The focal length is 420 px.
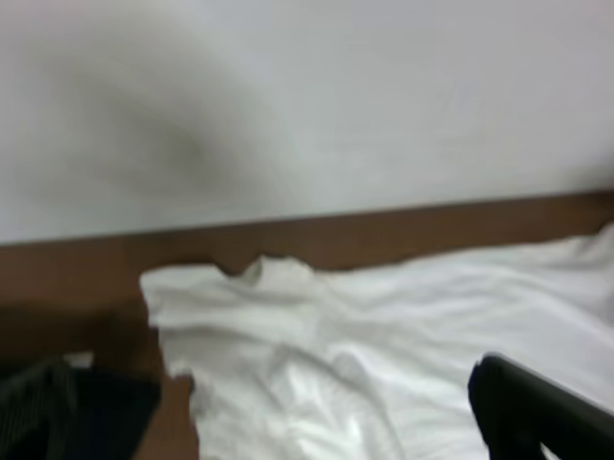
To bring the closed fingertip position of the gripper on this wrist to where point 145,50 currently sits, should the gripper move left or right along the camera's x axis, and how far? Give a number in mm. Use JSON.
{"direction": "left", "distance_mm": 89}

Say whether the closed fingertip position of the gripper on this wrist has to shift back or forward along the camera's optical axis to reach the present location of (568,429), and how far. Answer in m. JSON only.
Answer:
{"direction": "back", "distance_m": 0.025}

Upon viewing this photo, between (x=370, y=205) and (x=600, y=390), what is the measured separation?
339mm

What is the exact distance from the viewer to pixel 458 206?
57.2cm

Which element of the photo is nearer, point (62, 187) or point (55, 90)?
point (55, 90)

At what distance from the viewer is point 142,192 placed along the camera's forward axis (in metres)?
0.380

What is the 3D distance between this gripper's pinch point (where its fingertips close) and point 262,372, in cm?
34.2

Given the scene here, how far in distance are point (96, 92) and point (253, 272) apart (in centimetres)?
25.4

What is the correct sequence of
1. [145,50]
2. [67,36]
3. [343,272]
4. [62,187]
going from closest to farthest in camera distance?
[67,36] < [145,50] < [62,187] < [343,272]

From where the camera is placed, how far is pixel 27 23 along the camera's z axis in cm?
20.8

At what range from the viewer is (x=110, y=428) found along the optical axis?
0.279 meters

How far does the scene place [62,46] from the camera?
0.738 feet

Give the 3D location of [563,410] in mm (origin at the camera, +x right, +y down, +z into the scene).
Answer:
(42, 30, 71)

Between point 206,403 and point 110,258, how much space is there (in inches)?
7.07

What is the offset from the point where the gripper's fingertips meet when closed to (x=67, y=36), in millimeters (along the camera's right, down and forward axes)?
(-125, -142, 125)

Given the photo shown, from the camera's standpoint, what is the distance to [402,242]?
0.526 meters

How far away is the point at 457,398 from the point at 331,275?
18.6 cm

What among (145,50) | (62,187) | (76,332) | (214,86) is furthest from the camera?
(76,332)

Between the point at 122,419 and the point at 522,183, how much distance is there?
1.735 ft

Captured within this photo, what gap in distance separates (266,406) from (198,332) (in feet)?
0.326

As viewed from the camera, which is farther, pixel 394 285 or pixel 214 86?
pixel 394 285

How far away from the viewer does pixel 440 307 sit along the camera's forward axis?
0.499m

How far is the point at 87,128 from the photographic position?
28.7 centimetres

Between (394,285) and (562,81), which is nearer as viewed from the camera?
(562,81)

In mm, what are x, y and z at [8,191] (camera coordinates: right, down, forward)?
(-253, -33, 331)

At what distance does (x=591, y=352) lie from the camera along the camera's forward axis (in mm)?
524

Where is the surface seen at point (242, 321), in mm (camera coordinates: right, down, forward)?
(-69, 96, 433)
